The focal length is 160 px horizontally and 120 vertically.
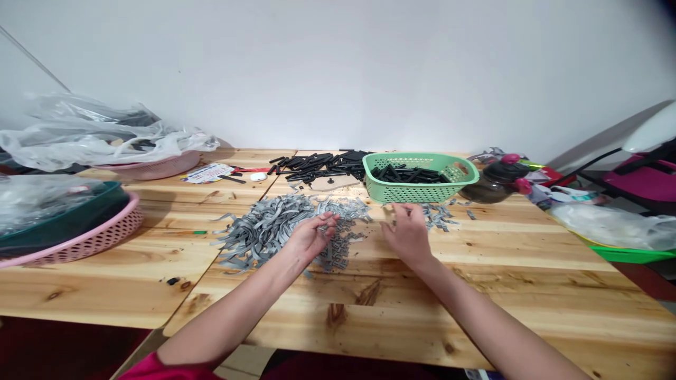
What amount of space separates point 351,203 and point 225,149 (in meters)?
0.74

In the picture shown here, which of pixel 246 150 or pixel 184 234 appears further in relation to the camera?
pixel 246 150

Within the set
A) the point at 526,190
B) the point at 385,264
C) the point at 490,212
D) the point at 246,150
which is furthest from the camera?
the point at 246,150

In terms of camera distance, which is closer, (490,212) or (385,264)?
(385,264)

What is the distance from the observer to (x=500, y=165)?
0.41m

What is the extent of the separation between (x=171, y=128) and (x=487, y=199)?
1101 mm

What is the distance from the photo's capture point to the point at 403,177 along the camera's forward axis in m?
0.49

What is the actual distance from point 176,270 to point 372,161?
1.890 feet

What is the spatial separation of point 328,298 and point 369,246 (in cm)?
14.3

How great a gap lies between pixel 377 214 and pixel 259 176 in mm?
445

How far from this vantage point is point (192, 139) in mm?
575

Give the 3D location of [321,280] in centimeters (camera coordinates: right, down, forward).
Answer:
(-3.5, 22.6, 30.4)

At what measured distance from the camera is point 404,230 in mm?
283

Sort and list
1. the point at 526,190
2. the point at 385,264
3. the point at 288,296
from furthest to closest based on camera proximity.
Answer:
1. the point at 526,190
2. the point at 385,264
3. the point at 288,296

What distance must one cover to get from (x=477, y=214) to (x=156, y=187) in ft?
3.31

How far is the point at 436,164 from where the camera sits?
517 millimetres

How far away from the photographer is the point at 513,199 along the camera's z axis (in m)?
0.50

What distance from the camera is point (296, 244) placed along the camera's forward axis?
27.1cm

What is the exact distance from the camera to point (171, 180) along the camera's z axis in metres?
0.60

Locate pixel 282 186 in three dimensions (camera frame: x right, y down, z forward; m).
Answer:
(-0.191, -0.009, 0.542)

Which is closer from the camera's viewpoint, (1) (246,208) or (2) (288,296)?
(2) (288,296)

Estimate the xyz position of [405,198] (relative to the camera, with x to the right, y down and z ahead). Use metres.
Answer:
(0.175, 0.035, 0.440)

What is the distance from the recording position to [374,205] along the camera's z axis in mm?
469
